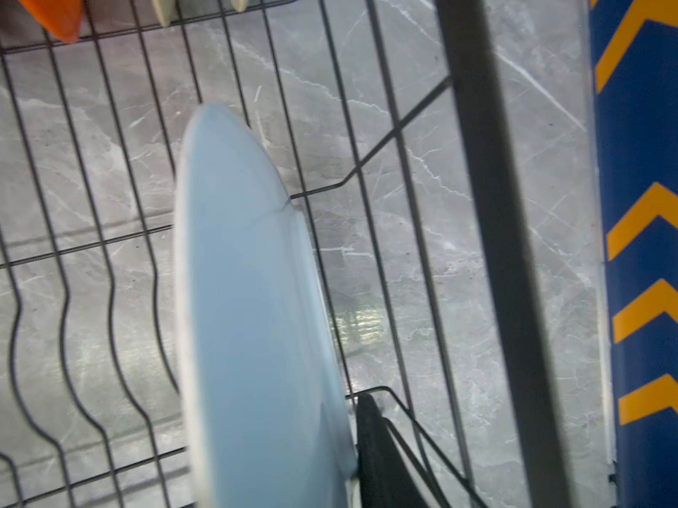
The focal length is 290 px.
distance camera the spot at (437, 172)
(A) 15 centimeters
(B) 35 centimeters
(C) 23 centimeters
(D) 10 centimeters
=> C
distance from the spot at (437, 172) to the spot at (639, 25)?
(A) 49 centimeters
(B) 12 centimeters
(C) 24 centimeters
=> C
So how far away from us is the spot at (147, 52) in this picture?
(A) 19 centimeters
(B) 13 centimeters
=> A
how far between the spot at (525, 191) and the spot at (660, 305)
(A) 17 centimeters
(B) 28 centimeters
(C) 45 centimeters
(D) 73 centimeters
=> A
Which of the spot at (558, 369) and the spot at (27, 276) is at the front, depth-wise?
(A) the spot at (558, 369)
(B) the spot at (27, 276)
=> B
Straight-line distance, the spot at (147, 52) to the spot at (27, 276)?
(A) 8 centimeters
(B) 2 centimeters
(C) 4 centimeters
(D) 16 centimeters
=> D
